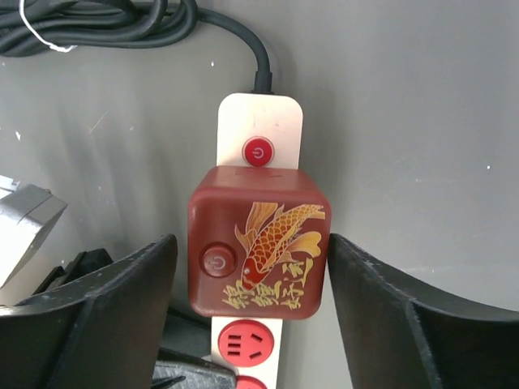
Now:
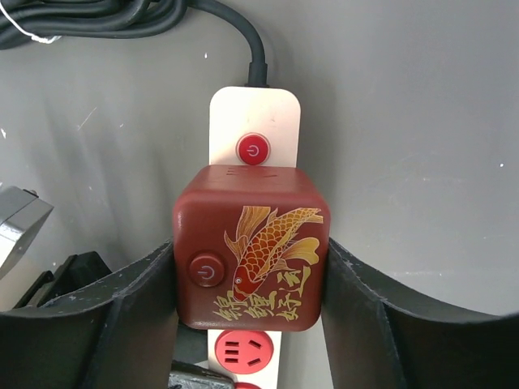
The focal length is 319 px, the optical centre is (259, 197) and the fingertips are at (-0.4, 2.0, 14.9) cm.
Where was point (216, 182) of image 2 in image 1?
[226, 180]
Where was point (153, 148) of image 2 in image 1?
[160, 152]
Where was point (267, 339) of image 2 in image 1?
[268, 332]
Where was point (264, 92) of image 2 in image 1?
[269, 99]
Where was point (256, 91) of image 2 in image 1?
[261, 98]
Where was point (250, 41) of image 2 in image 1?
[256, 52]
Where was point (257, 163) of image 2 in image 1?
[262, 164]
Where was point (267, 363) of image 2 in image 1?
[267, 356]
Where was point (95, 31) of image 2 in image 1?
[110, 41]
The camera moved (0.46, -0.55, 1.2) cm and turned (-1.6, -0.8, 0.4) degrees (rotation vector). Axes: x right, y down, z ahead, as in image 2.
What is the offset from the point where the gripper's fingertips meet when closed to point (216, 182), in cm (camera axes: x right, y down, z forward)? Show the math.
Match in image 1: (226, 180)
Lens distortion: small
Corrected for the turn = (226, 180) rotated by (1.6, 0.8, -0.4) degrees = (230, 171)
Shift in x = 230 - 216 = 14 px
Pixels from centre = 230 - 259 = -29 px
Depth = (focal length * move right - pixels from centre * move ahead) / shift = (319 * 0.46 - (-29) * 1.2) / 14 = (146.74 - (-34.8)) / 14 = 181.54 / 14 = 13.0 cm
Right of the camera = (x - centre x) * depth / focal length = (216 - 259) * 13.0 / 319 = -1.8 cm
Down from the camera = (y - centre y) * depth / focal length = (182 - 197) * 13.0 / 319 = -0.6 cm
From the fingertips = (right, down, depth) - fingertips = (-1.8, -0.6, 13.0) - (-0.4, 2.0, 14.9) = (-1.4, -2.6, -1.9) cm
Would closing now pinch that exact spot? no
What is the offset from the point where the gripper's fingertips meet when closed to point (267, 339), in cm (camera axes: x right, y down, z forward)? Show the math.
Match in image 1: (268, 332)
Lens distortion: small
Corrected for the turn = (268, 332) rotated by (1.6, 0.8, -0.4) degrees = (273, 322)
Shift in y = 322 - 339 = -17 px
Pixels from centre = 322 - 197 = 125 px
Depth = (focal length * move down - pixels from centre * move ahead) / shift = (319 * (-0.55) - 125 * 1.2) / (-17) = (-175.45 - 150) / (-17) = -325.45 / (-17) = 19.1 cm
Right of the camera = (x - centre x) * depth / focal length = (267 - 259) * 19.1 / 319 = 0.5 cm
Down from the camera = (y - centre y) * depth / focal length = (339 - 197) * 19.1 / 319 = 8.5 cm
From the fingertips = (right, down, depth) - fingertips = (0.5, 8.5, 19.1) - (-0.4, 2.0, 14.9) = (0.9, 6.5, 4.2) cm
Would closing now pinch that exact spot? no
